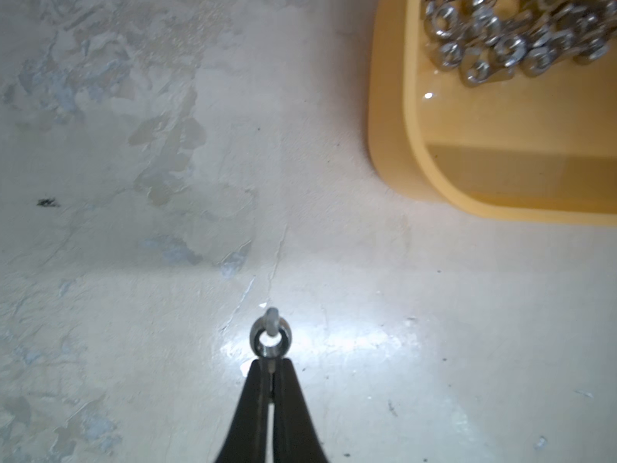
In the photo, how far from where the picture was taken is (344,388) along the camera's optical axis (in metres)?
0.189

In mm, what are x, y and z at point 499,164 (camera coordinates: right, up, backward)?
(130, 44, -198)

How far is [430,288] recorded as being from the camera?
0.649ft

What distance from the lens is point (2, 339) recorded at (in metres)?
0.141

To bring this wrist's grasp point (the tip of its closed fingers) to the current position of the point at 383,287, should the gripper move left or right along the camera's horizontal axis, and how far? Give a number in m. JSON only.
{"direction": "right", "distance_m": 0.064}

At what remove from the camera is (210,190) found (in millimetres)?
164

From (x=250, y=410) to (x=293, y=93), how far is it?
6.58 inches

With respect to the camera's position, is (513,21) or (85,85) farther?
(513,21)

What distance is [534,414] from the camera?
0.221 m

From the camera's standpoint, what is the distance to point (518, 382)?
21.6 centimetres

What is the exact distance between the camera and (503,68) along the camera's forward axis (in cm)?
18.4

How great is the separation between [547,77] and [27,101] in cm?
34.7

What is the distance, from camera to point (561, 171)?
20.8 cm

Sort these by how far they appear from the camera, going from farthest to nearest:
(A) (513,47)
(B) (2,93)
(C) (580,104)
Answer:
(C) (580,104), (A) (513,47), (B) (2,93)

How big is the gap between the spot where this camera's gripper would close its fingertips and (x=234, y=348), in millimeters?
90

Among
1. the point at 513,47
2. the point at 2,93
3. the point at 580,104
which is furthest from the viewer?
the point at 580,104

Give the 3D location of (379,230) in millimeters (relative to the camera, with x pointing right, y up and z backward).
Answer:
(48, 1, -189)

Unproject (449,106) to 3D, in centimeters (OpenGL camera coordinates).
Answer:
(9.4, 8.0, -18.9)

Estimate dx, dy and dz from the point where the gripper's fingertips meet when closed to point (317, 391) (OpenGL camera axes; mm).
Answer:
(18, -56, -90)

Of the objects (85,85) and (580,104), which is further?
(580,104)

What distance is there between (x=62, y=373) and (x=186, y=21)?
228 mm

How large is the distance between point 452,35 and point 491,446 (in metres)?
0.274

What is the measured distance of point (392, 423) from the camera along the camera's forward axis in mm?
198

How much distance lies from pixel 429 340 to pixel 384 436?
0.235 ft

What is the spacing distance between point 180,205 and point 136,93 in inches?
2.85

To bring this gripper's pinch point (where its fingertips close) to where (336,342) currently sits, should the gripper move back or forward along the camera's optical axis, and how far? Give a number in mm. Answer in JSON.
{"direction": "forward", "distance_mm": 90}
